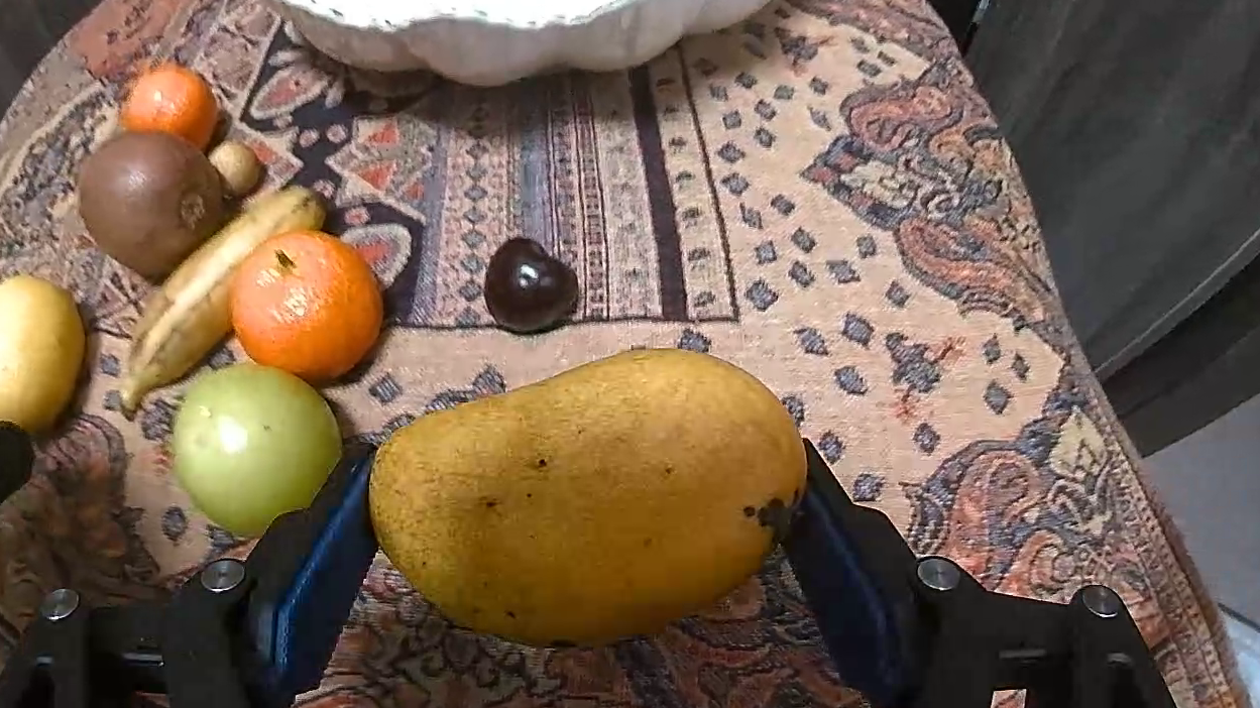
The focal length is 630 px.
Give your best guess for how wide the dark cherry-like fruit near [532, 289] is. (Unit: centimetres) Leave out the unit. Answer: 2.8
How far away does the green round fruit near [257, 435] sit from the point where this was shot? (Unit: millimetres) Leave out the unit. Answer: 136
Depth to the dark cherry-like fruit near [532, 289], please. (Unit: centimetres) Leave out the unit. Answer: 17.9
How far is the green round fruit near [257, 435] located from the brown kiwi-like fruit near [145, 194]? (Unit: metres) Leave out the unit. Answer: 0.108
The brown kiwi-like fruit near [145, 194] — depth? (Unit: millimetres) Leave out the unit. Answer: 179
